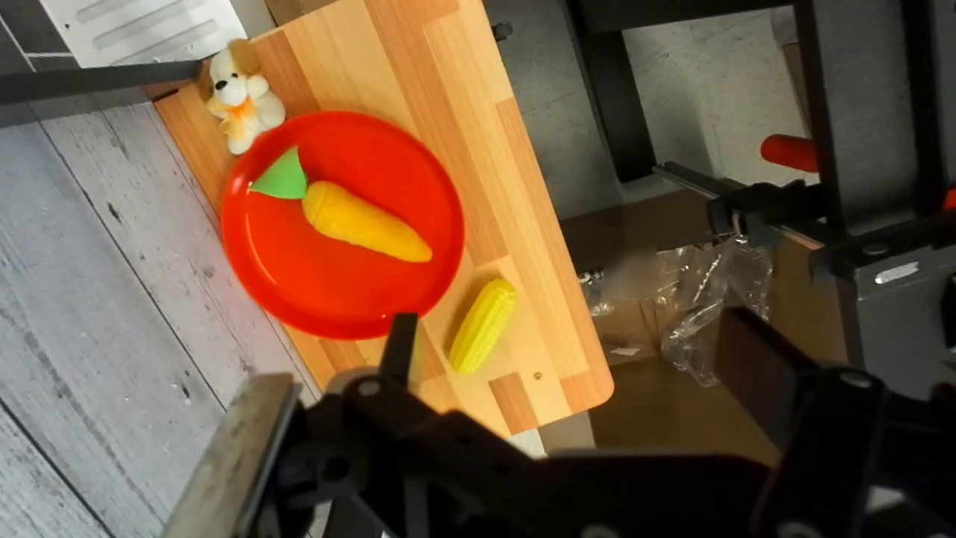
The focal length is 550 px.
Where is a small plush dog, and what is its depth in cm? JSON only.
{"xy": [243, 98], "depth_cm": 36.8}
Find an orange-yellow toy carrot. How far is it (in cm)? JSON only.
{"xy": [363, 225], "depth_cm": 40.2}
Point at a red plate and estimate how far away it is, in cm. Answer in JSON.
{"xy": [336, 288], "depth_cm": 44.9}
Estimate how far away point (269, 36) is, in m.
0.386
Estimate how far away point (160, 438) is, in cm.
30.8
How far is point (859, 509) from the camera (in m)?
0.073
